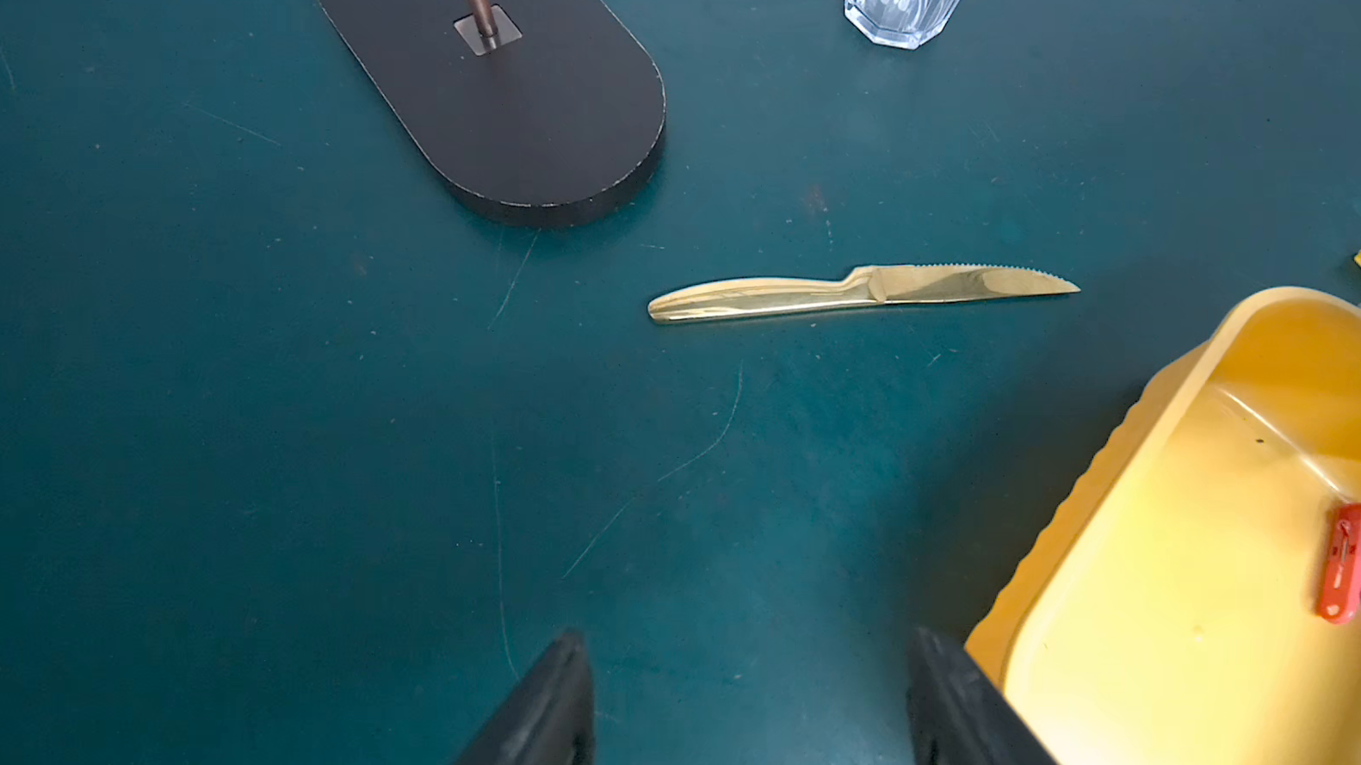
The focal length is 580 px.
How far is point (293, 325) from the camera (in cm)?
24.2
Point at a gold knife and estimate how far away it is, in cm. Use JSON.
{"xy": [879, 285], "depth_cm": 28.5}
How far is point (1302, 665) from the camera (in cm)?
24.3
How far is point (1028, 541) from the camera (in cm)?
24.9
